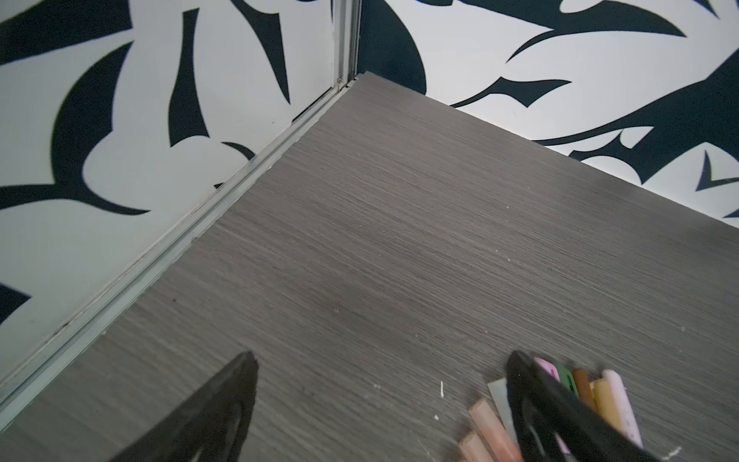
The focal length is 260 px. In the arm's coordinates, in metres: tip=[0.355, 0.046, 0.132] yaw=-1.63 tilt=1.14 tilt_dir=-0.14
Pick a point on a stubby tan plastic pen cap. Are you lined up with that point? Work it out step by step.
Stubby tan plastic pen cap: at (494, 429)
Going straight down, the gripper lands at: (347, 403)
Error right in the picture: about 0.102 m
Error up in the picture: about -0.015 m
Picture right, in the arm's axes = (cos(yaw), sin(yaw)) = (cos(-1.63), sin(-1.63)) = (-0.059, -0.998)
Picture up, in the arm's axes = (-sin(yaw), cos(yaw)) = (0.998, -0.059)
Move = error right * picture right + error up * picture up = 0.102 * (-0.059, -0.998) + (-0.015) * (0.998, -0.059) = (-0.021, -0.101) m
Goal = tip + move = (0.355, 0.046) + (-0.021, -0.101) = (0.334, -0.055) m
Length of the move = sqrt((-0.021)^2 + (-0.101)^2) = 0.103 m
Lined up (within 0.02 m)? 0.103 >= 0.02, so no
